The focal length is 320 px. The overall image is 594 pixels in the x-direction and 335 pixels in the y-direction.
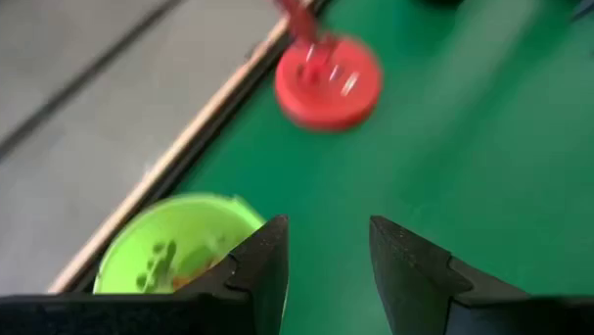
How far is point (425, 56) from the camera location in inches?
19.38

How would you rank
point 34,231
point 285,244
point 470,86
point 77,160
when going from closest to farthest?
1. point 285,244
2. point 470,86
3. point 34,231
4. point 77,160

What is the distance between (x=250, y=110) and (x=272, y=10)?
143.2 cm

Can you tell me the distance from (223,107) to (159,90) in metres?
1.168

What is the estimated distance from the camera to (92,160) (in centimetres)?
130.1

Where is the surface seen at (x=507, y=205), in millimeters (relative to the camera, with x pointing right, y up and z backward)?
(271, -49, -400)

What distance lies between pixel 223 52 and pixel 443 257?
1621 mm

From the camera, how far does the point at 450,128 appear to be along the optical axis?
1.451ft

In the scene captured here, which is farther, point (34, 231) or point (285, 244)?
point (34, 231)

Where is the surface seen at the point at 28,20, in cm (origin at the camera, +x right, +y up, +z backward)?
(-132.9, 73.0, -159.1)

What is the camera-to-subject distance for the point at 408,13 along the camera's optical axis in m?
0.527

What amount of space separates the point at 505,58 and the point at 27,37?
1.991 meters

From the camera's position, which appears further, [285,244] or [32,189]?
[32,189]

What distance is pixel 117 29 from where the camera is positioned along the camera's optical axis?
5.193 feet

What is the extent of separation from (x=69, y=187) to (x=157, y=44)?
30.35 inches

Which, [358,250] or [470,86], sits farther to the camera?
[470,86]

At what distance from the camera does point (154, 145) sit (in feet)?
4.372

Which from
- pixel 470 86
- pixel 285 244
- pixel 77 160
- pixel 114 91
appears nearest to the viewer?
pixel 285 244

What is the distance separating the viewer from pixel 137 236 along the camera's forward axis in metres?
0.274

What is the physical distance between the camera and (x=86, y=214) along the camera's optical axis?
1212mm

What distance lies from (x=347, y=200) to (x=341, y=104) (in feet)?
0.418

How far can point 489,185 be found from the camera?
41.0 cm

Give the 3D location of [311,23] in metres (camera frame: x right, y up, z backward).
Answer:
(0.017, 0.165, -0.365)
